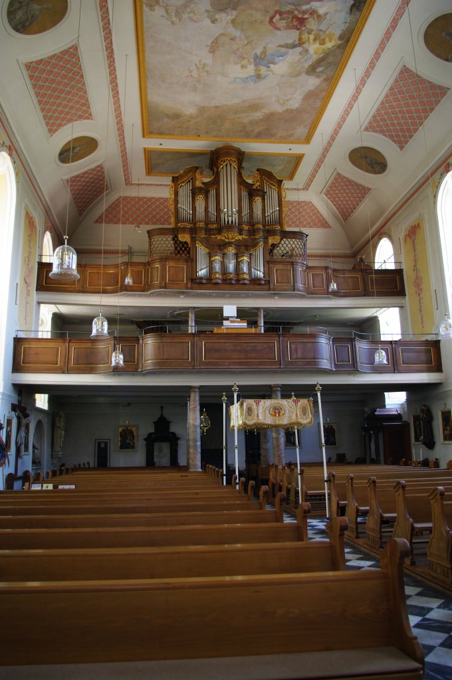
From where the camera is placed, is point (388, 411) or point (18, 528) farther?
point (388, 411)

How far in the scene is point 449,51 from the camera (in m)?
12.5

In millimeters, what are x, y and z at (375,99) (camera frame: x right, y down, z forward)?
(4228, -6828, 14836)

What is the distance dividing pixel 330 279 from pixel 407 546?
15.8m

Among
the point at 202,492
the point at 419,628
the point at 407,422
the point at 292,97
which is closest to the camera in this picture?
the point at 419,628

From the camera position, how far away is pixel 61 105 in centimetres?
1373

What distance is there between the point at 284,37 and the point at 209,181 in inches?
227

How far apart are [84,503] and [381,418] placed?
14302mm

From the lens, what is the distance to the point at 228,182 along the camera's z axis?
17.7 meters

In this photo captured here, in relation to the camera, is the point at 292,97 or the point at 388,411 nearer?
the point at 292,97

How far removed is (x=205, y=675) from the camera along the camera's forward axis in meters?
2.36

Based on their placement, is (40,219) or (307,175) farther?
(307,175)

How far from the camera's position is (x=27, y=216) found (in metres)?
14.9

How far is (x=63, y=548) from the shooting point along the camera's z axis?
414 centimetres

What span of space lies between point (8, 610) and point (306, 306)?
1615 centimetres

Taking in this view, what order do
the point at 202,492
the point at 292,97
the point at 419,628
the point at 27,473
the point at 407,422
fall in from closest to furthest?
the point at 419,628 → the point at 202,492 → the point at 27,473 → the point at 292,97 → the point at 407,422

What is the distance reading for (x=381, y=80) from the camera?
14.1m

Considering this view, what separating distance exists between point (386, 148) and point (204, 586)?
16.3m

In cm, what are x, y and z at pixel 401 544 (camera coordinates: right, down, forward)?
(93, 109, 277)

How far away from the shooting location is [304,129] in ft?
55.2

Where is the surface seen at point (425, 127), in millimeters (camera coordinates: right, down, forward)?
(5615, -5989, 14719)

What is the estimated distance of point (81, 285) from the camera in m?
17.1

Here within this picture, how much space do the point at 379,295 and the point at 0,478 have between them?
12.9 m
